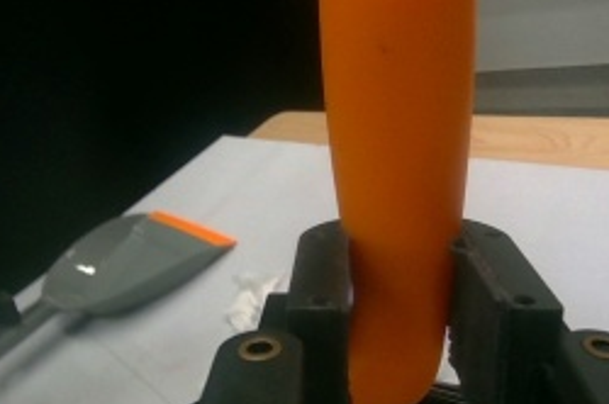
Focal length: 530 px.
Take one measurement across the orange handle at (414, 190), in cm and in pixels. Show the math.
True span ≈ 2.2 cm
Opposite edges: (338, 194), (464, 189)
Span in the image = √((464 − 338)² + (194 − 189)²) = 126 px
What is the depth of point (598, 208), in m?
0.35
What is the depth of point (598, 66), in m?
1.77
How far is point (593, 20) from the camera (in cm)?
168.6
